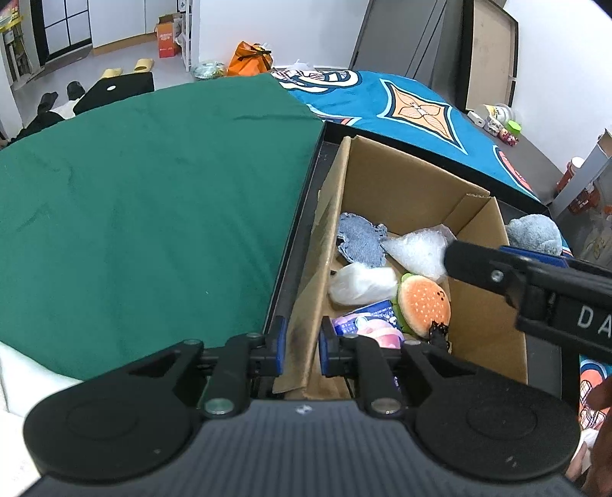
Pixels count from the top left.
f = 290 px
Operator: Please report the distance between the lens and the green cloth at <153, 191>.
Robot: 10.6 inches
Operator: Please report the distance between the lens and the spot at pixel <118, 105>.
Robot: 13.6 inches
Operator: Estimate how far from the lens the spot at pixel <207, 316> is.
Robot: 8.4 inches
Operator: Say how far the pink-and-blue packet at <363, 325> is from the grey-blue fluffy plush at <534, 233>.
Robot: 9.6 inches
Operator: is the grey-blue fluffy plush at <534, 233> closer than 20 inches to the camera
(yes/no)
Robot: yes
